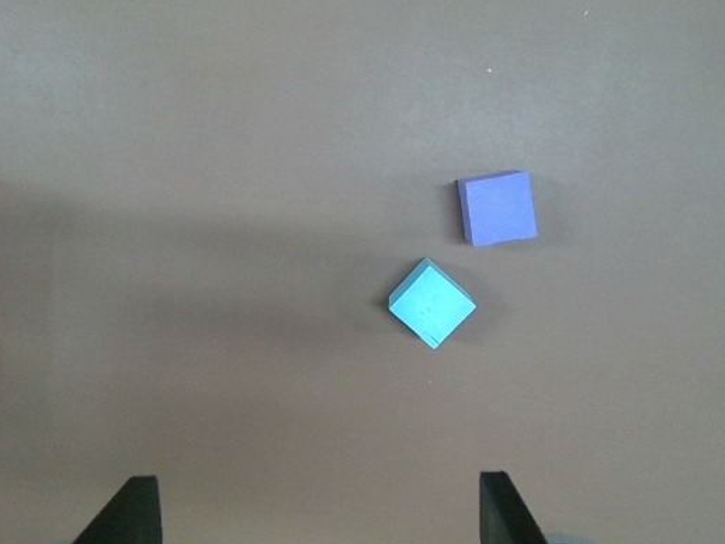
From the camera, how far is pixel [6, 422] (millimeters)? 633
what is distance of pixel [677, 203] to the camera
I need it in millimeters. 547
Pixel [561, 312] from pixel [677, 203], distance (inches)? 6.2
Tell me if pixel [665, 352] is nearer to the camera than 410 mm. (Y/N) N
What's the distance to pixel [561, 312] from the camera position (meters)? 0.573
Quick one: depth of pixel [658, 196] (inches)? 21.6
